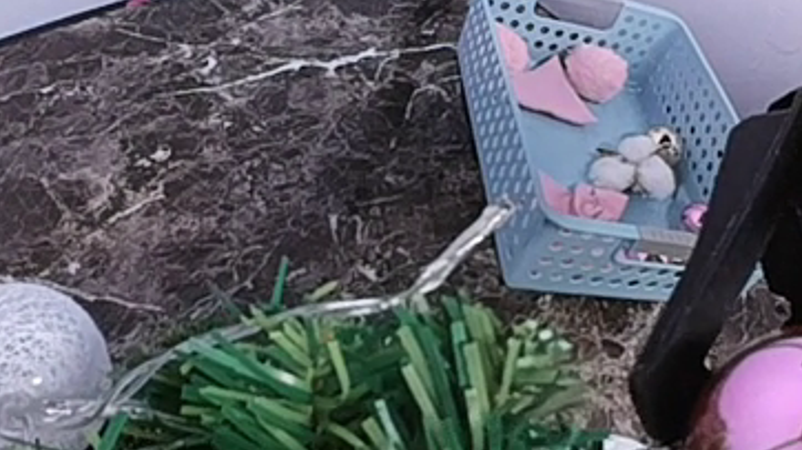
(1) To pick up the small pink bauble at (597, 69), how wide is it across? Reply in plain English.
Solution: Close to 2.1 inches.
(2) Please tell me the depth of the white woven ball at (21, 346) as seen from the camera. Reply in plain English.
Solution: About 6.2 inches.
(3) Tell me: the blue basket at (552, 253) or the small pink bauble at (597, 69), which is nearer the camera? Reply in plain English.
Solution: It's the blue basket.
